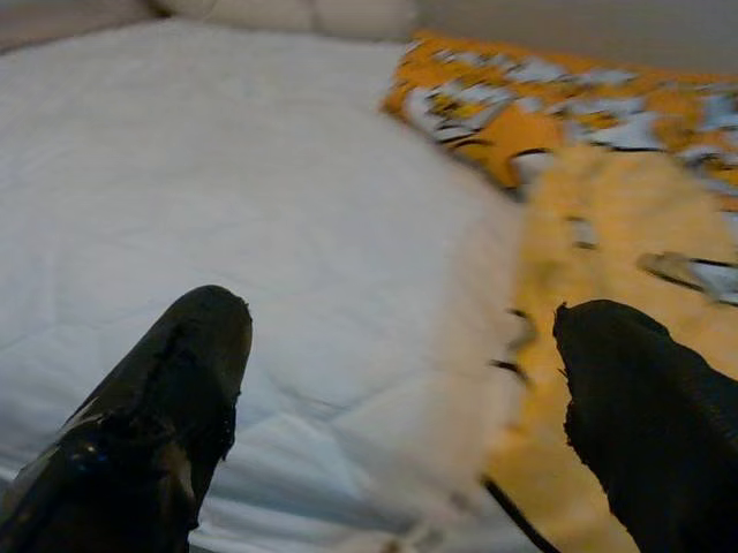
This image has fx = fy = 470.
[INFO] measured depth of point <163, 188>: 0.52 meters
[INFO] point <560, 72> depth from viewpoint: 1.07 meters
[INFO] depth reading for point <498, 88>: 0.91 meters
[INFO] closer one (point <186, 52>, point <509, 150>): point <509, 150>
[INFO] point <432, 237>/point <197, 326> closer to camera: point <197, 326>
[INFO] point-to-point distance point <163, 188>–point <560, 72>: 0.94 meters
